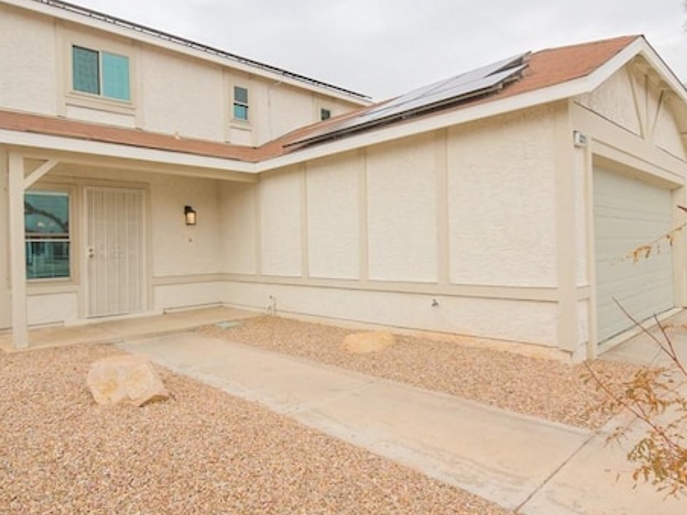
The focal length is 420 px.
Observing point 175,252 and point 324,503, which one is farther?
point 175,252

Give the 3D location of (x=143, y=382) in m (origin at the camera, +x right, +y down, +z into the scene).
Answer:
(-2.00, 1.24, 4.08)

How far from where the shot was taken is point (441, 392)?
4562mm

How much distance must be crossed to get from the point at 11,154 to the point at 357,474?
6552 mm

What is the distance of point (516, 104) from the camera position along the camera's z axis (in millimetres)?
5385

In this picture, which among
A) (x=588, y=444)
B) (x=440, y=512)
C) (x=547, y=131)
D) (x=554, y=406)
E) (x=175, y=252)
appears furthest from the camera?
(x=175, y=252)

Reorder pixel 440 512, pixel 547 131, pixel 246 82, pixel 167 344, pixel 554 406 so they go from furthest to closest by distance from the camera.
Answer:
1. pixel 246 82
2. pixel 167 344
3. pixel 547 131
4. pixel 554 406
5. pixel 440 512

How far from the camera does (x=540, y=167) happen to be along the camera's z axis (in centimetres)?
547

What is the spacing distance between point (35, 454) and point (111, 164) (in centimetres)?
540

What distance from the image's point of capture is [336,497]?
2.59 metres

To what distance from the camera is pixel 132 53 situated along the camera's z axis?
8839 mm

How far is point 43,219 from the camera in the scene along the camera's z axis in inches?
295

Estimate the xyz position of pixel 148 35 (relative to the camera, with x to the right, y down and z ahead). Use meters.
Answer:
(-4.33, -4.90, 8.91)

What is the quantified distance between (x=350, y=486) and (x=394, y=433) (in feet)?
3.08

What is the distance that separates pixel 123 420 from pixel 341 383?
225 cm

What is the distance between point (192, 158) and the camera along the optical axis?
7.85 m

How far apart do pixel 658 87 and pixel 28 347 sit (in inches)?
452

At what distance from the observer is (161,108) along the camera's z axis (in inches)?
368

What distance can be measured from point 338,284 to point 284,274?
145cm

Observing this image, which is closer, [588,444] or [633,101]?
[588,444]

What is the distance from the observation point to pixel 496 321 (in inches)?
232

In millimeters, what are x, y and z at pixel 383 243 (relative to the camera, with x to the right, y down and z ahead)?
(638, -232, 7054)
